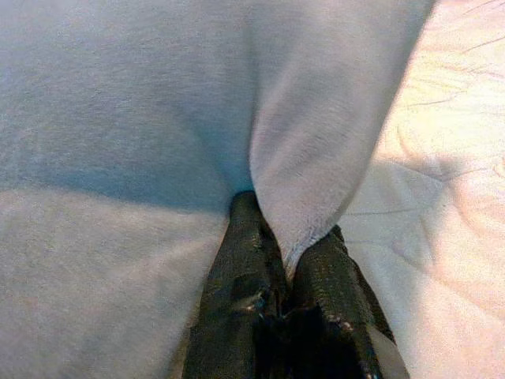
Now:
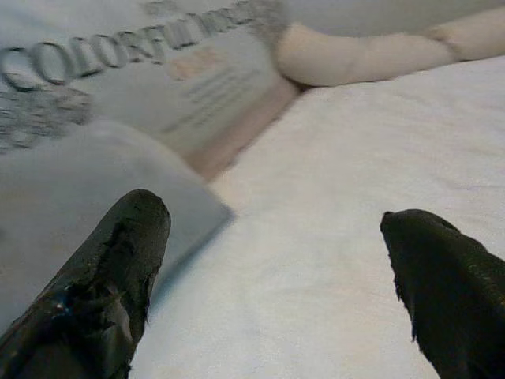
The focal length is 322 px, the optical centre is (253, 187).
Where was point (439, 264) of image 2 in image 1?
on the gripper
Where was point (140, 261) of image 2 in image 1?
on the gripper
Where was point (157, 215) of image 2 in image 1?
on the gripper
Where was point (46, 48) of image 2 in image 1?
out of view
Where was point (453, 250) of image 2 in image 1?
on the gripper
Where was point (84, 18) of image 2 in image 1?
out of view
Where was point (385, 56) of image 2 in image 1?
out of view
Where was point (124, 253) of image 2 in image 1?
on the gripper
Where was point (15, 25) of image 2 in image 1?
out of view
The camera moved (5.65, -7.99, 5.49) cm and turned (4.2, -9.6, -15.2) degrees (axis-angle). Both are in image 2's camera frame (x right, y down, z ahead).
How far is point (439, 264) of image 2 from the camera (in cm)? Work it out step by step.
Match in image 1: it moves with the camera, so can't triangulate
Estimated depth: about 7.5 cm
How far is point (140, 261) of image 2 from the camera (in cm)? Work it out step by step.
Match in image 1: it moves with the camera, so can't triangulate
Estimated depth: about 7.5 cm
